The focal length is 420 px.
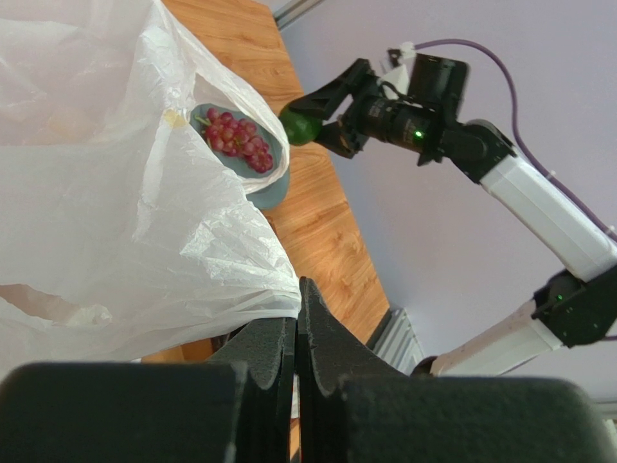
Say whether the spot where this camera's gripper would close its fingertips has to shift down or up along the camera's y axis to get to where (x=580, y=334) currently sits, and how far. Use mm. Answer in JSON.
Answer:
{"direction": "down", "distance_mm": 108}

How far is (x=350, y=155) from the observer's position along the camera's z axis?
2.073 feet

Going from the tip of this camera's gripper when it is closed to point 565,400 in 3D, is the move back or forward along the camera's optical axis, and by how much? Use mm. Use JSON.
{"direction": "back", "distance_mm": 116}

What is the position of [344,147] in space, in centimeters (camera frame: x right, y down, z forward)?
(5.4, -12.5, 62.6)

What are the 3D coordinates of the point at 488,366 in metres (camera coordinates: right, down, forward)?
(0.258, 0.193, 0.598)

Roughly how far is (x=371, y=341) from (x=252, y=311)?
76.9cm

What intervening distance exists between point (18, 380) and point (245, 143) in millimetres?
573

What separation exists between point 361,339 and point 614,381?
1.686ft

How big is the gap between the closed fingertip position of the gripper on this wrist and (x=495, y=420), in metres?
0.119

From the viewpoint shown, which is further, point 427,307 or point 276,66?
point 427,307

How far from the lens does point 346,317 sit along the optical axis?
773 mm

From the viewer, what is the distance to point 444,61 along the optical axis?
50.4cm

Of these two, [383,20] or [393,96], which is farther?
[383,20]

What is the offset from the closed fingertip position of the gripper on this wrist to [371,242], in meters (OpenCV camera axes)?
(0.150, 0.004, 0.824)

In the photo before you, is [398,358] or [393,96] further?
[398,358]

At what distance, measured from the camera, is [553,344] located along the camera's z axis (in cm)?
54.4

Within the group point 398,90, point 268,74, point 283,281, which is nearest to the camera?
point 283,281

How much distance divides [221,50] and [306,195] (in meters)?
0.286

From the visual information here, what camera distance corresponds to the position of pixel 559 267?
81.2 centimetres

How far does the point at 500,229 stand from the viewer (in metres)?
0.846

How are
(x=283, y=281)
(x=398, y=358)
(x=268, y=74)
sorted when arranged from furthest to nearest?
(x=398, y=358)
(x=268, y=74)
(x=283, y=281)

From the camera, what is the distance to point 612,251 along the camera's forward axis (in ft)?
1.607

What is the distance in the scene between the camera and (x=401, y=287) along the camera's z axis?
97.0 centimetres

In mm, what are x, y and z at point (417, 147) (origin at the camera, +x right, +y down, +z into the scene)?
(140, -108, 541)

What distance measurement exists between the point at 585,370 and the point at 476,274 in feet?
0.930

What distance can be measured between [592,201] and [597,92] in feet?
0.626

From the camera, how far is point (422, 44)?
82.2 centimetres
